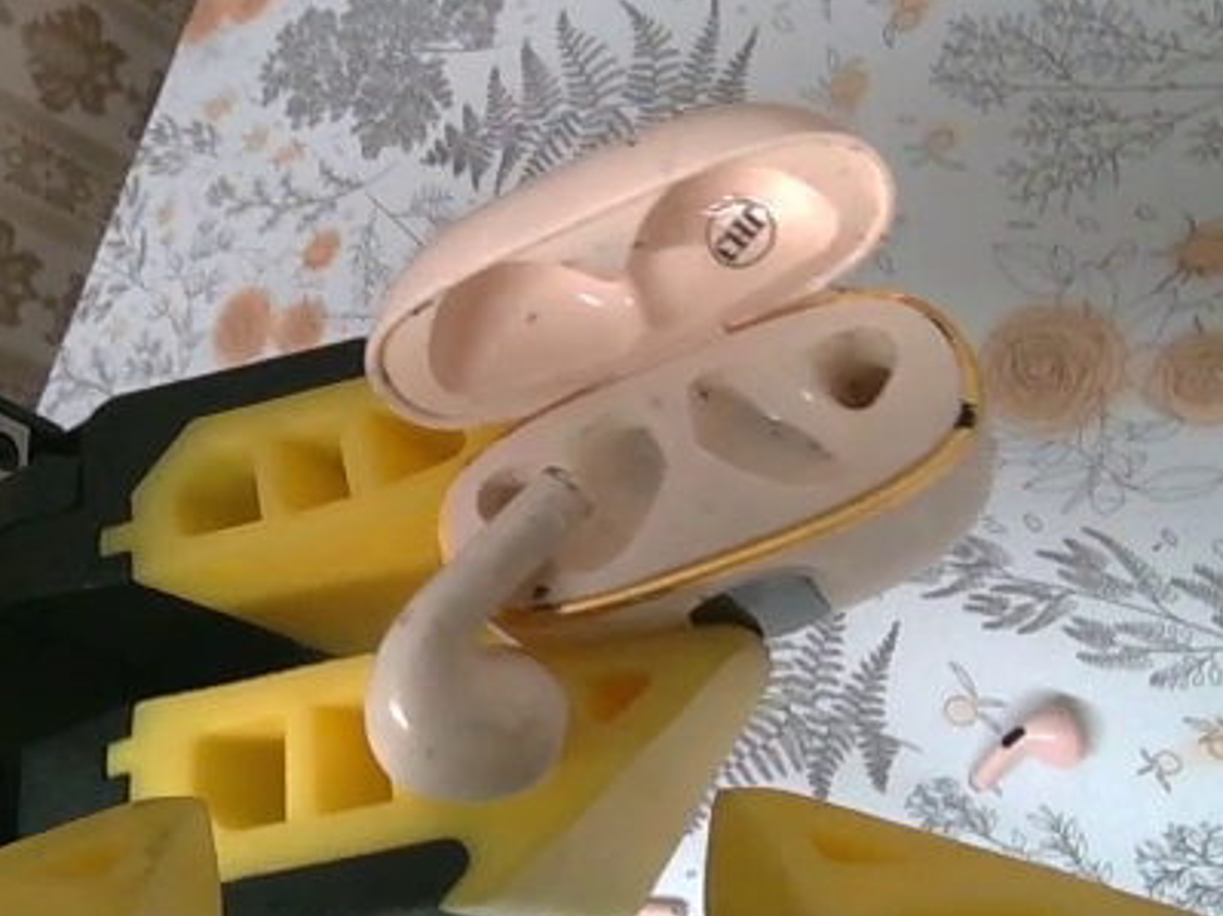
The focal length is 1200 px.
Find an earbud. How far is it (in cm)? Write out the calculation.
Pixel: (470, 700)
Opposite edges: (459, 800), (485, 529)
Size in the image = √((485 - 459)² + (800 - 529)²) = 272 px
Real size ≈ 2.5 cm
Distance = focal length · real size / size in the image = 1200 · 2.5 / 272 = 11.0 cm
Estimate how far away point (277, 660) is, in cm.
15.7
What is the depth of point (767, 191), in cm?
11.4
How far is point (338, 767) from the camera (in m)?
0.118
